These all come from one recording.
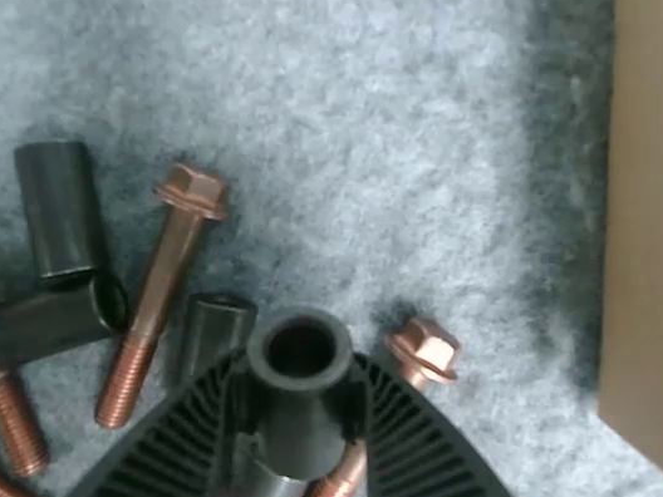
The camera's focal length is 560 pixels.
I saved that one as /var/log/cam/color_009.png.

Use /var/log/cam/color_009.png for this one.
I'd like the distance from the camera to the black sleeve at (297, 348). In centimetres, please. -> 11.6
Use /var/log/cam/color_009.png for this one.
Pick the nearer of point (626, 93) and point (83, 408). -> point (626, 93)
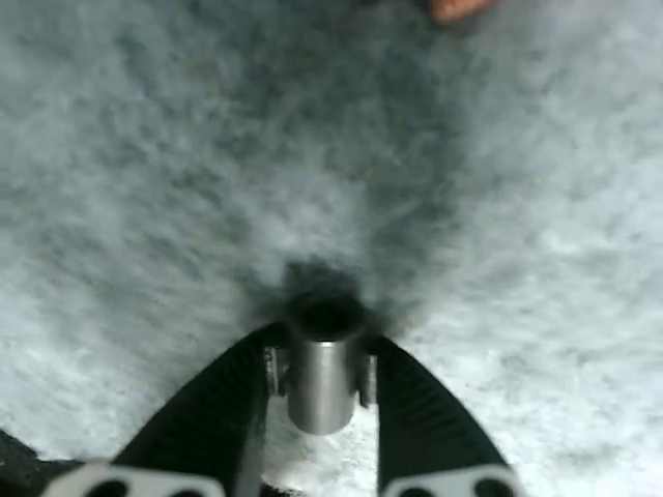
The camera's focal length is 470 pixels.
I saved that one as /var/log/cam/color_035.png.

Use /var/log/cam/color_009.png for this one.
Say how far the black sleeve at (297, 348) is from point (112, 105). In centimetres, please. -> 8.8
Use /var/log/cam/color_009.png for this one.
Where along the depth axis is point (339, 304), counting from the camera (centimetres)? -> 15.0
